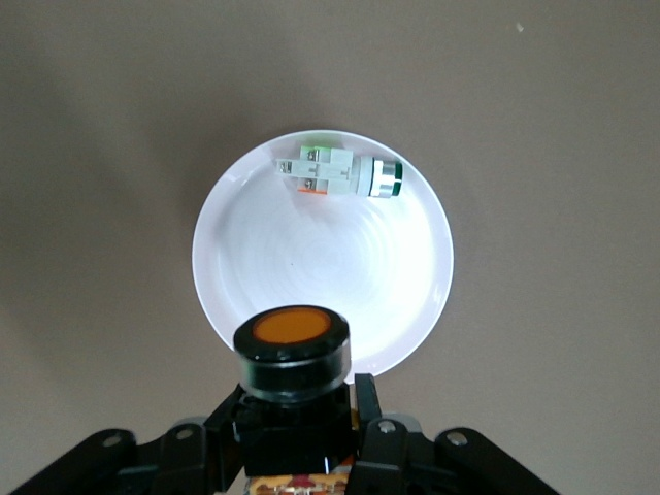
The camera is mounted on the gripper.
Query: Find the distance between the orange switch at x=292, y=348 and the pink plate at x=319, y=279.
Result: 18.7 cm
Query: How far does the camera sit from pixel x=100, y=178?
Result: 29.1 cm
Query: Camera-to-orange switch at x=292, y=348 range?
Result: 11.3 cm
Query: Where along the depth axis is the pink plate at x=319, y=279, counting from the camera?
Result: 30.0 cm
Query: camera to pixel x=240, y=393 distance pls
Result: 14.0 cm
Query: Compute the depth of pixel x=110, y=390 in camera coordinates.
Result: 31.7 cm
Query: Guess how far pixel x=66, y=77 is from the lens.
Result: 28.0 cm
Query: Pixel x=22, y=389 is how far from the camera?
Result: 31.8 cm
